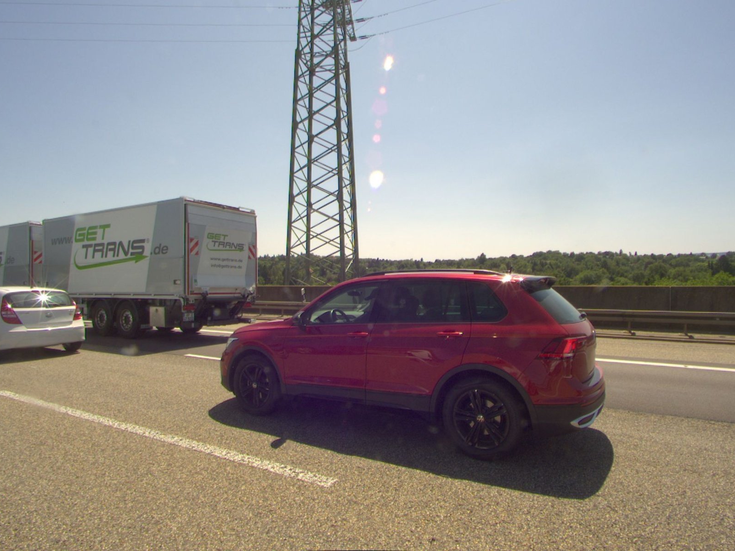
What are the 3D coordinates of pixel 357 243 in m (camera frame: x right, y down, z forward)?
(-1.24, -3.61, 52.34)

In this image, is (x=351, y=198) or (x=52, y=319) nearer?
(x=52, y=319)

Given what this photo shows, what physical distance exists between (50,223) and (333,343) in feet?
48.0

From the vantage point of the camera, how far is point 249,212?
1327cm

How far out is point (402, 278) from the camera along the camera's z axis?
460cm

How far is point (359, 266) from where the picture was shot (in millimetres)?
52466

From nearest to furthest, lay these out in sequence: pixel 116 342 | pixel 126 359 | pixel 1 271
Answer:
pixel 126 359 < pixel 116 342 < pixel 1 271

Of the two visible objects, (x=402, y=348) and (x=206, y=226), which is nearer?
(x=402, y=348)

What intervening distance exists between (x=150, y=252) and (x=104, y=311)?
9.52 ft

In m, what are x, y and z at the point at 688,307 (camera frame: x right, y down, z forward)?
(9.34, 0.90, 13.36)

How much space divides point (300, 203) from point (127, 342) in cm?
3715

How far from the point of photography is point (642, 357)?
966 centimetres

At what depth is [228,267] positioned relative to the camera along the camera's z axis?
489 inches

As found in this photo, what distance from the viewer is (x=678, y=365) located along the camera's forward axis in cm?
864

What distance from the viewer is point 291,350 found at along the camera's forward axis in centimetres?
492

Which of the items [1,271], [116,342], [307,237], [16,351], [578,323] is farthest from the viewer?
[307,237]

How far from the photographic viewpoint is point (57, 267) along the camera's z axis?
1458cm

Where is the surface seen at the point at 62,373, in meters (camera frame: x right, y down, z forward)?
(-5.24, 1.63, 7.58)

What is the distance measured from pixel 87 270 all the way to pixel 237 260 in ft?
16.4

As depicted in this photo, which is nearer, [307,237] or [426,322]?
[426,322]

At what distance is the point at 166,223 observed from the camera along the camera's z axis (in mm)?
11671

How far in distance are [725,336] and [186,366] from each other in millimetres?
13620

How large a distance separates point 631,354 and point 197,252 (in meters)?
10.6
